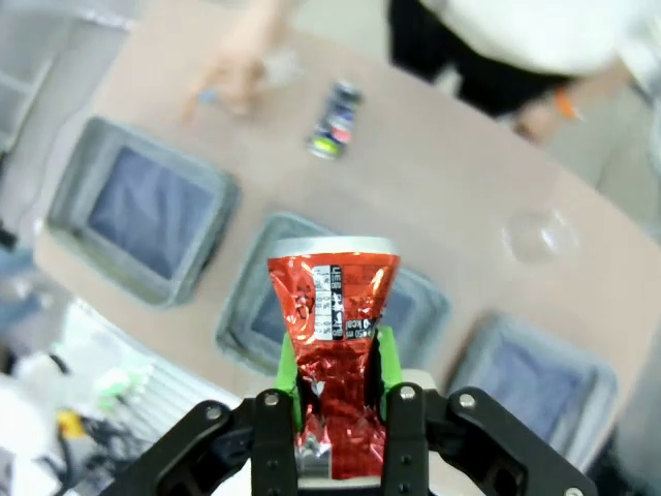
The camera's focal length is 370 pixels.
Seen from the camera, the spot at pixel (x=61, y=265) lies at a depth of 58.9 cm.
Seen from the camera, the spot at pixel (x=523, y=203) lies at a depth of 56.1 cm.
Seen from the camera, the spot at pixel (x=29, y=412) lies at a depth of 40.6 cm.
Seen from the camera, the spot at pixel (x=612, y=323) lies at a depth of 55.9 cm.
